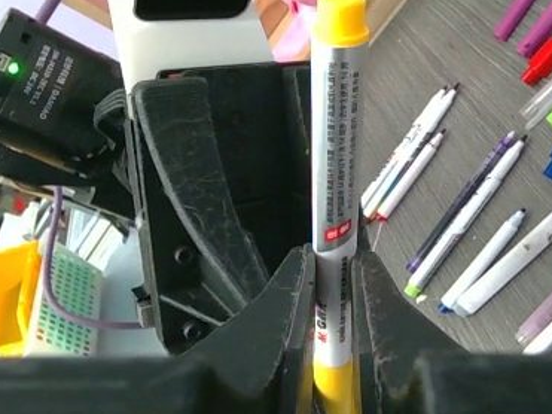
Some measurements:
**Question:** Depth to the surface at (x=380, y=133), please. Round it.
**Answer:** roughly 51 cm

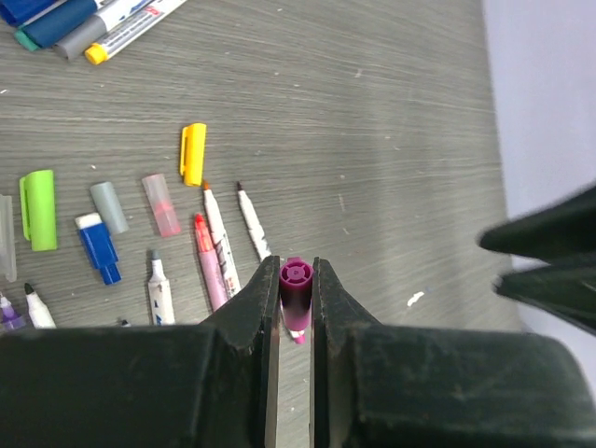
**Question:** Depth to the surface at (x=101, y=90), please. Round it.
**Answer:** roughly 22 cm

